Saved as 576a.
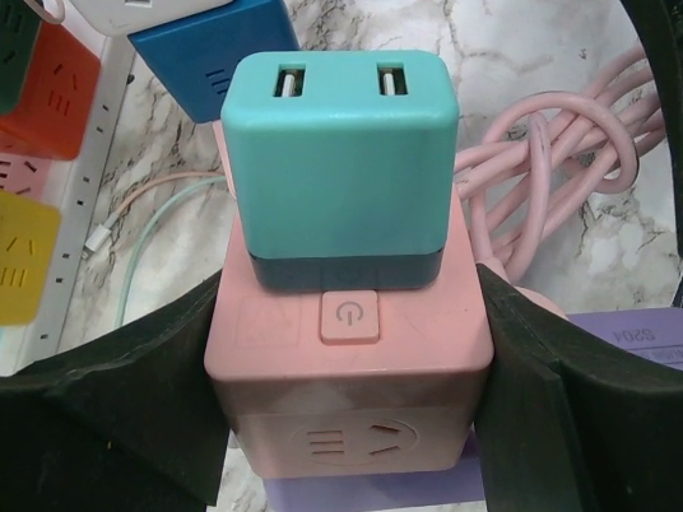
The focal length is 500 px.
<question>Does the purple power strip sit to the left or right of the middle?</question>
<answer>Right.</answer>
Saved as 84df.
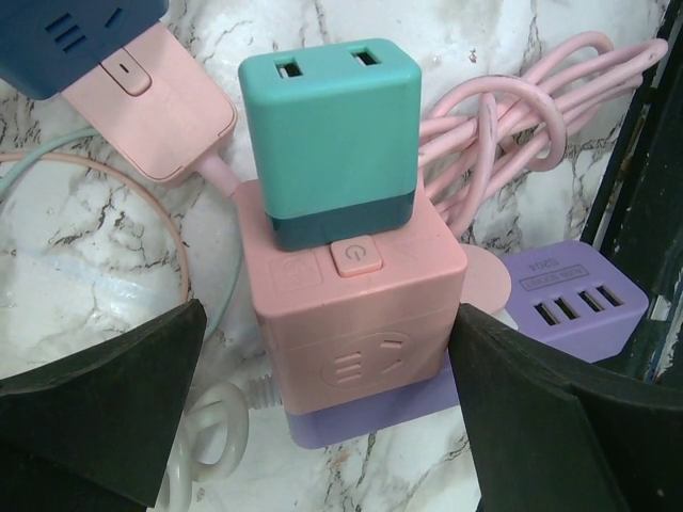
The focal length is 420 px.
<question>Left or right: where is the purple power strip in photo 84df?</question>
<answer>Right.</answer>
